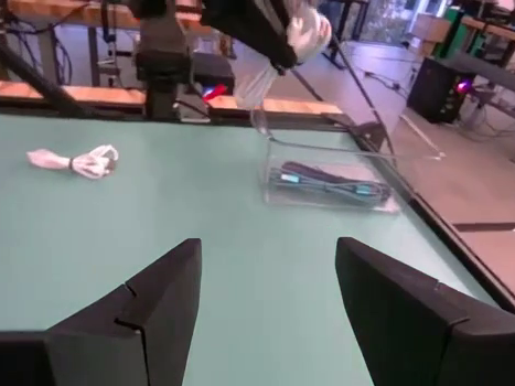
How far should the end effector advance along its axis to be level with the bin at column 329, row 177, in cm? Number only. 36
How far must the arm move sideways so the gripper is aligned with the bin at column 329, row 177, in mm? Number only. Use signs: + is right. 103
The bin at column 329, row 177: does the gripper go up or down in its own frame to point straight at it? down
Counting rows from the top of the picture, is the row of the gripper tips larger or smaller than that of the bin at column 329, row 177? larger
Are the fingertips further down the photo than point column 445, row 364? no
